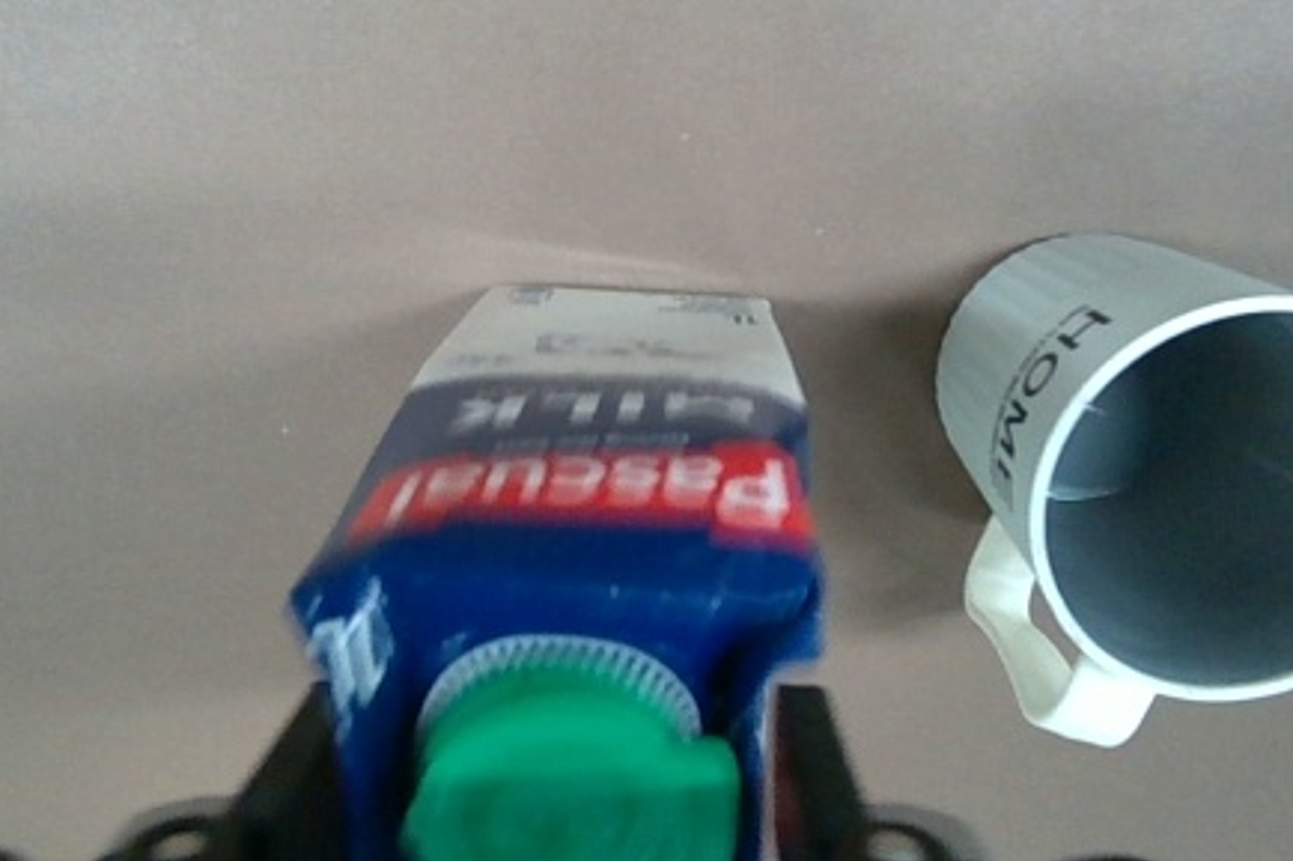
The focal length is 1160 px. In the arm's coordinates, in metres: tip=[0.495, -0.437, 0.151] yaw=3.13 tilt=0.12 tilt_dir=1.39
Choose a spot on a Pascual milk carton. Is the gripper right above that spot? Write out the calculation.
Pascual milk carton: at (561, 633)
Spot straight below the gripper: (565, 786)
Error right in the image ≈ 0.004 m
Error up in the image ≈ 0.036 m
Image right, in the arm's axes = (cos(yaw), sin(yaw)) = (cos(3.13), sin(3.13)) = (-1.000, 0.012)
Image up, in the arm's axes = (-sin(yaw), cos(yaw)) = (-0.012, -1.000)
Move = error right × image right + error up × image up = 0.004 × (-1.000, 0.012) + 0.036 × (-0.012, -1.000) = (-0.004, -0.036) m
New position = tip + move = (0.495, -0.437) + (-0.004, -0.036) = (0.491, -0.473) m
Distance to move = √((-0.004)² + (-0.036)²) = 0.036 m
Lined up (within 0.02 m)? 0.036 ≥ 0.02, so no
